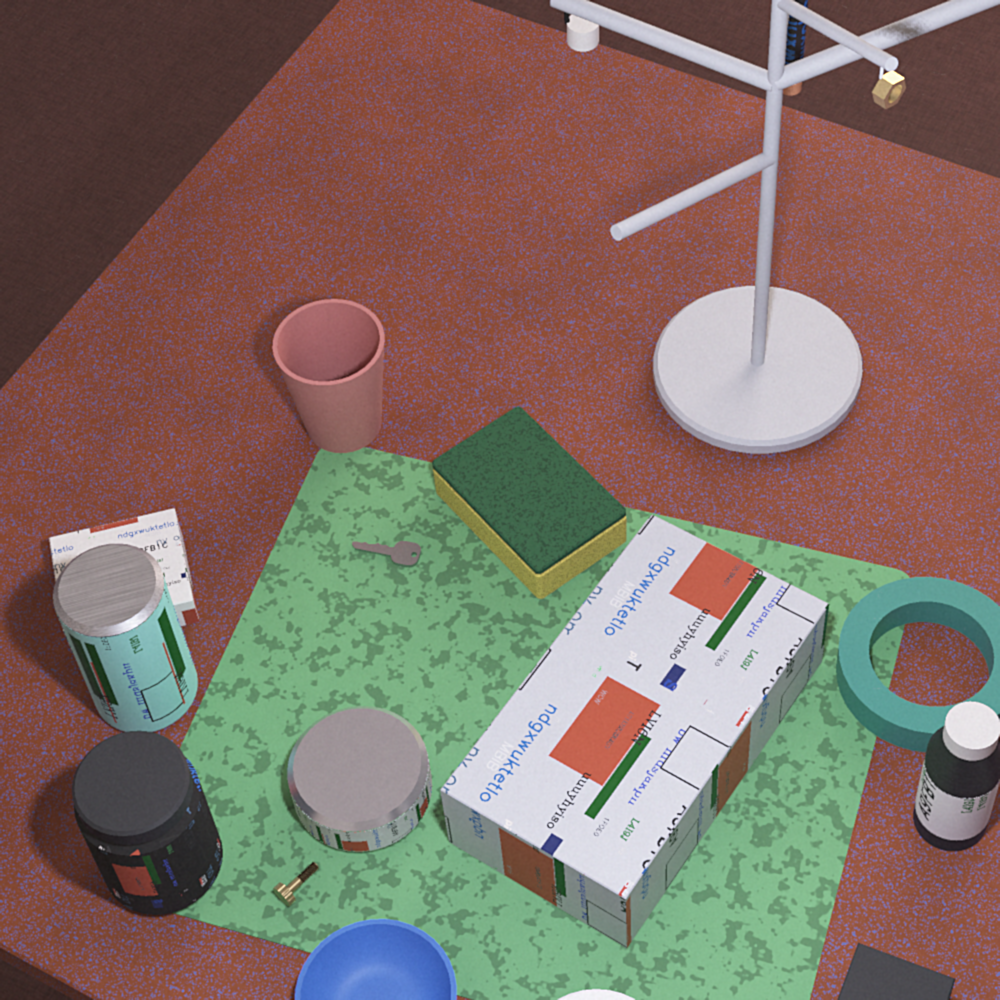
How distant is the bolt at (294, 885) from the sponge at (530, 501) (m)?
About 0.29 metres
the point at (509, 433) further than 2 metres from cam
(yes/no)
No
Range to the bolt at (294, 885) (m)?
About 1.24 metres
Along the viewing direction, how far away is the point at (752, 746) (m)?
About 1.26 metres
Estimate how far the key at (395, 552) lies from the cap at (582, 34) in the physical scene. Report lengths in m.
About 0.35 metres
